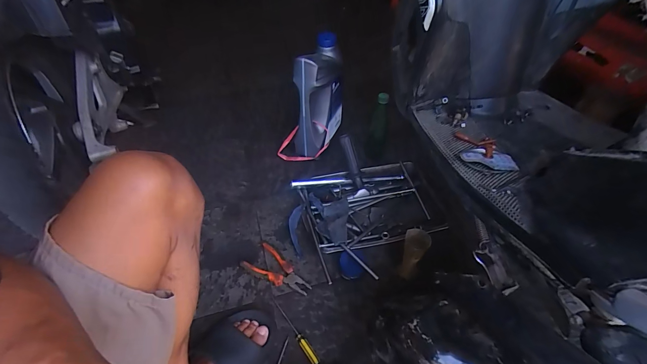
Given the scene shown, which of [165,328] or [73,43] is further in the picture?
[73,43]

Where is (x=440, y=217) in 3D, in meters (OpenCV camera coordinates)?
(0.297, 0.090, 0.795)

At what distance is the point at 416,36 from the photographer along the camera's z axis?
85.7 cm

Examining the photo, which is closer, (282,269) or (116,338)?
(116,338)

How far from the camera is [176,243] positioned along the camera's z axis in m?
0.371

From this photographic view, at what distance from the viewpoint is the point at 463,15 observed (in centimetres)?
62.7

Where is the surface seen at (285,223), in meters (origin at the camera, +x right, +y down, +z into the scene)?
(-0.098, 0.108, 0.819)

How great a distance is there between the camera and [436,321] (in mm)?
420

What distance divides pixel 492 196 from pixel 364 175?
1.368 feet

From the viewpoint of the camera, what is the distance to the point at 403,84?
1.120 meters

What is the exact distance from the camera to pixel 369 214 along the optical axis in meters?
0.820

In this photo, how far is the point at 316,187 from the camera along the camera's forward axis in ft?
2.803

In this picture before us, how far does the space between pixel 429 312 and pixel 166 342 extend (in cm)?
33.5

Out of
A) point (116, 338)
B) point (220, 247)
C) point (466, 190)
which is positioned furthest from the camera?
point (220, 247)

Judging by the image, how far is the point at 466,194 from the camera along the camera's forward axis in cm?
54.6

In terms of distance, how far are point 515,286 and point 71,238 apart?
55.9 centimetres

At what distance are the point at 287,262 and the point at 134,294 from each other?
1.361 feet

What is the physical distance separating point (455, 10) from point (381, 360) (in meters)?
0.646

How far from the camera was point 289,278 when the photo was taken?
2.314 ft

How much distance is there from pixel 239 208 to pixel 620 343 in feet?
2.508

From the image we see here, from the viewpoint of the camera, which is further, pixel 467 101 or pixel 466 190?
pixel 467 101

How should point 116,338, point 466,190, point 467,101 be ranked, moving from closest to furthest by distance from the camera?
point 116,338 < point 466,190 < point 467,101

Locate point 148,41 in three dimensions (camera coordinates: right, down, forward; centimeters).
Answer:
(-69.3, -55.9, 124.0)
